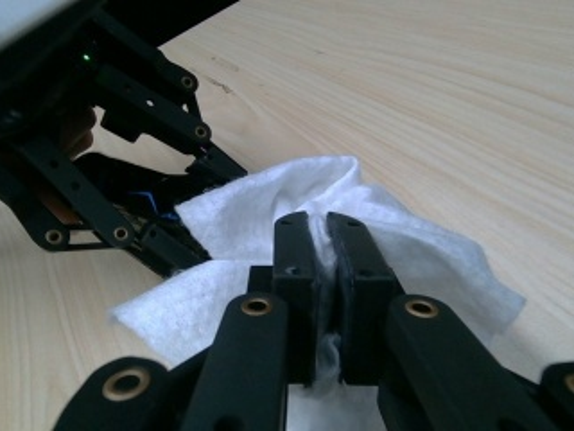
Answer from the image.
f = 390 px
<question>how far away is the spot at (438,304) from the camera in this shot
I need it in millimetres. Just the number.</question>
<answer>69</answer>
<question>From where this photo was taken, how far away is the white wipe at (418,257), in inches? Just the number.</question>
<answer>3.9</answer>
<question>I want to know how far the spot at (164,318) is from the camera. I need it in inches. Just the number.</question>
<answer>4.0</answer>
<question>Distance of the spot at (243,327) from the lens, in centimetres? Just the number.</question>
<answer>6.2</answer>
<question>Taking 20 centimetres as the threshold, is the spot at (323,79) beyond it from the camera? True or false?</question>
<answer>True</answer>
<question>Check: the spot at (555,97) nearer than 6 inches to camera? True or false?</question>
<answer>False</answer>
